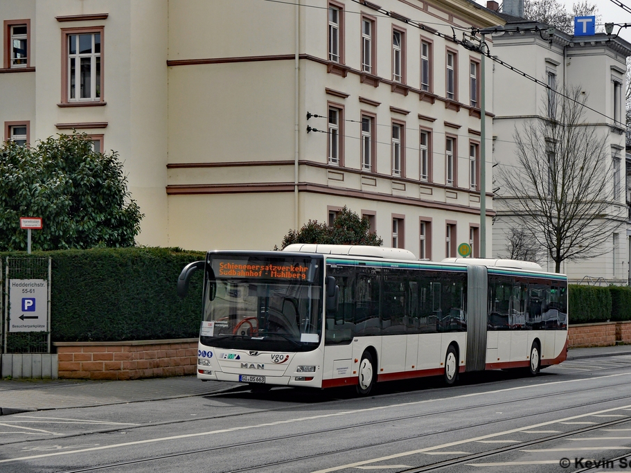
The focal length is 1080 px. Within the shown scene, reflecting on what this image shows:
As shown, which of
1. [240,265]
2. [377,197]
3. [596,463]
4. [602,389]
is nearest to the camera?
[596,463]

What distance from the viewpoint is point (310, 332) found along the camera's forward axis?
1925 cm

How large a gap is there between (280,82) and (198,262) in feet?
52.4

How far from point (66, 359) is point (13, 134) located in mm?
16313

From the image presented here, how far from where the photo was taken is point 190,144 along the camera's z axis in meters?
35.5

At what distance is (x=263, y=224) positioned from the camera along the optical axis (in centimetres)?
3471

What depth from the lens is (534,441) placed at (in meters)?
13.9

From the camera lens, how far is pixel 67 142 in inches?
1089

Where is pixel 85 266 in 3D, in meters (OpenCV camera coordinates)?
(-4.73, 0.61, 22.34)

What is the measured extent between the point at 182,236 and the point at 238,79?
548 cm

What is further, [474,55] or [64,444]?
[474,55]

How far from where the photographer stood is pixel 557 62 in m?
61.9

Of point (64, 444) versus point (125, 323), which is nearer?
point (64, 444)

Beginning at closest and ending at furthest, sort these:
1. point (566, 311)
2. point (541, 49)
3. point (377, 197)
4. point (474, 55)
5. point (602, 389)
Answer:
1. point (602, 389)
2. point (566, 311)
3. point (377, 197)
4. point (474, 55)
5. point (541, 49)

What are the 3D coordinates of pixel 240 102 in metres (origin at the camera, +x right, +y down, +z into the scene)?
(-2.41, -4.33, 34.94)

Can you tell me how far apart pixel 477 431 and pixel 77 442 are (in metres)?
5.41

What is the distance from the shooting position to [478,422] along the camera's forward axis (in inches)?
639

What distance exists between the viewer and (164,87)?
35.6 meters

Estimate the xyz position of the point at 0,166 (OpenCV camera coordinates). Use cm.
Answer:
(-777, -172, 2681)

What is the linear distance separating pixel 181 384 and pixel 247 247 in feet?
43.7

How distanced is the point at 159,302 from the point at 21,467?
12179mm

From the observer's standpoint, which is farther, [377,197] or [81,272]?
[377,197]

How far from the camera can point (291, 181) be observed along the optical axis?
34.2 metres
